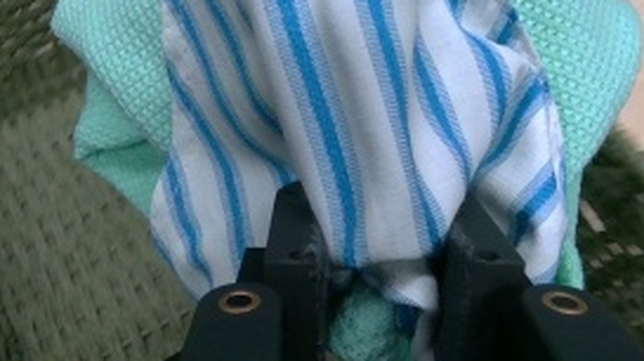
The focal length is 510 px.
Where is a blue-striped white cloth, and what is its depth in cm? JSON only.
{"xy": [357, 81], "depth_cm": 7.9}
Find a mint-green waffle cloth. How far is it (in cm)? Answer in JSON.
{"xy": [581, 20], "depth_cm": 10.1}
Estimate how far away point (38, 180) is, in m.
0.29
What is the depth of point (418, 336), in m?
0.09
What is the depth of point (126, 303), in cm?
26.4
